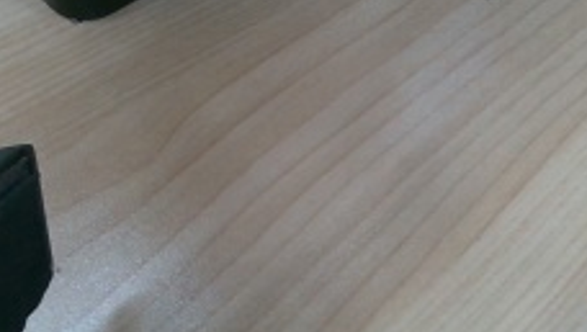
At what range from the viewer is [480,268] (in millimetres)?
140

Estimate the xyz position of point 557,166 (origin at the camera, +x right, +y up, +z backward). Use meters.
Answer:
(0.074, 0.000, -0.157)

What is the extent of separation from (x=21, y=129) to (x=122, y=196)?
3.3cm

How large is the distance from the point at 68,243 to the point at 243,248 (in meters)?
0.041

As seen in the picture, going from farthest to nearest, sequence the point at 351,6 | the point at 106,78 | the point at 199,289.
the point at 351,6 > the point at 106,78 > the point at 199,289

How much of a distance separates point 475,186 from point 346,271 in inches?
1.73

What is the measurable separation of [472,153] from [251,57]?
0.068 metres

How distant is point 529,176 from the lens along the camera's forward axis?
15.4 centimetres

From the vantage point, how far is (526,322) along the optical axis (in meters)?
0.135

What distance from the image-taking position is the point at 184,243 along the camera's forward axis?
0.135 meters

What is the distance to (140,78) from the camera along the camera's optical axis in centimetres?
15.5

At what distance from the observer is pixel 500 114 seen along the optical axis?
0.163 m

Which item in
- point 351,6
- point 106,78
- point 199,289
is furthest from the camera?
point 351,6

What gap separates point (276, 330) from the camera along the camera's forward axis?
5.02 inches

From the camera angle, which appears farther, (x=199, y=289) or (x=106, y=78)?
(x=106, y=78)

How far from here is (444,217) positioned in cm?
14.5

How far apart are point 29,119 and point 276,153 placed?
0.214ft

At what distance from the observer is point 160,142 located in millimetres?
146

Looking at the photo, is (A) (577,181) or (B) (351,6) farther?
(B) (351,6)

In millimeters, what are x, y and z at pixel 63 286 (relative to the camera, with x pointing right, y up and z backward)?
(-53, -28, -126)

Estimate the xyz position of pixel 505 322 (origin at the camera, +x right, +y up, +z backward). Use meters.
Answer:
(0.051, -0.038, -0.134)

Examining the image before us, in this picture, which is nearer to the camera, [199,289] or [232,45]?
[199,289]
